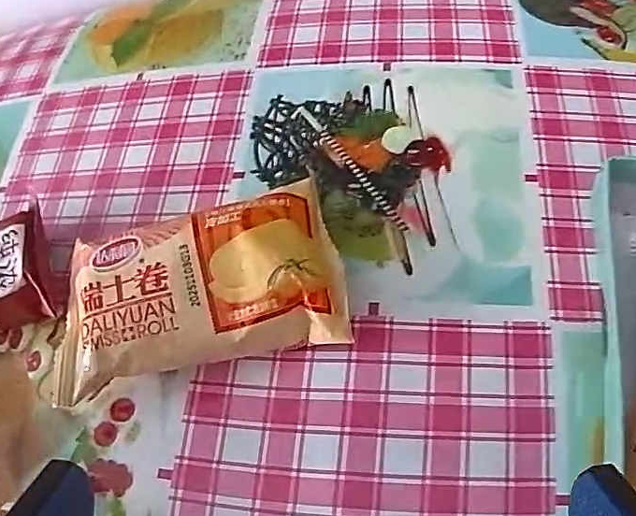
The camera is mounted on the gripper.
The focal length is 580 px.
1. Estimate the camera's range to the surface at (115,493). Roughly is fine.
18 cm
2. In the actual world, the surface at (403,214) is how far from the surface at (566,375)? Roughly is fine.
9 cm
3. Tell me if the surface at (566,375) is nearer to the camera than 39 cm.
yep
4. What distance separates the surface at (403,132) from the camera? Roughly is fine.
24 cm
5. Camera-to-surface at (20,443) range? Roughly is fine.
19 cm
6. At what distance from the camera does the surface at (367,375) appear? Roughly is fine.
19 cm
